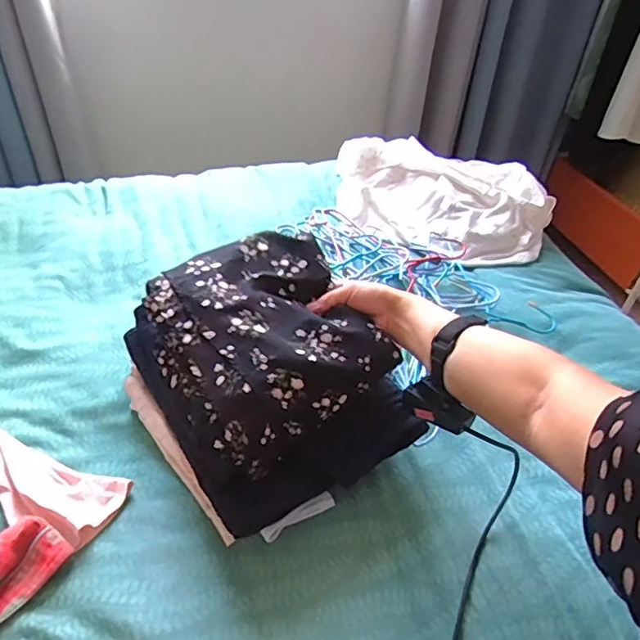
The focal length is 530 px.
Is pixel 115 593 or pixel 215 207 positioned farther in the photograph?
pixel 215 207

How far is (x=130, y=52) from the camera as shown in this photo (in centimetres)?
153.2

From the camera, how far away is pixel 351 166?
111.0 centimetres

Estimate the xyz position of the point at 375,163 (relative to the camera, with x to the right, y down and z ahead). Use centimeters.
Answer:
(11.3, -32.0, 107.8)

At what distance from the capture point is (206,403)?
51.1 centimetres

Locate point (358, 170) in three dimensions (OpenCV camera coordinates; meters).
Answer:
(0.079, -0.309, 1.091)

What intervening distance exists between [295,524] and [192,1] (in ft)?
4.637

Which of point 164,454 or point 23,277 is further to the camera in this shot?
point 23,277

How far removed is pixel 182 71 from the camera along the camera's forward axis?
157.9 cm

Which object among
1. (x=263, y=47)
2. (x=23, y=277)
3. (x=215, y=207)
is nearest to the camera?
(x=23, y=277)

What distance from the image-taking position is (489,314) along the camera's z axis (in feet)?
2.672

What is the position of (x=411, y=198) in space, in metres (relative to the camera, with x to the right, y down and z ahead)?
(0.180, -0.240, 1.042)

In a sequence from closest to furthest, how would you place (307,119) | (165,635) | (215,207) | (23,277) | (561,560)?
(165,635), (561,560), (23,277), (215,207), (307,119)

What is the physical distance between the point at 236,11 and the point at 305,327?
1.250m

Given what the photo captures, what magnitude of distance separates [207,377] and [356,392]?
0.156 metres

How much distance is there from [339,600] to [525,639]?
178mm

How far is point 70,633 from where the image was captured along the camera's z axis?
0.479m

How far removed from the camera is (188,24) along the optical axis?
57.90 inches

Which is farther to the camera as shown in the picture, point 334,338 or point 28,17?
point 28,17

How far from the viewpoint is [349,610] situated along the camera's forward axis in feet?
1.679

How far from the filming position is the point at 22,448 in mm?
609

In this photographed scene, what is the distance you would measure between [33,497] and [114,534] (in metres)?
0.103

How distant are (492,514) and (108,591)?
15.92 inches
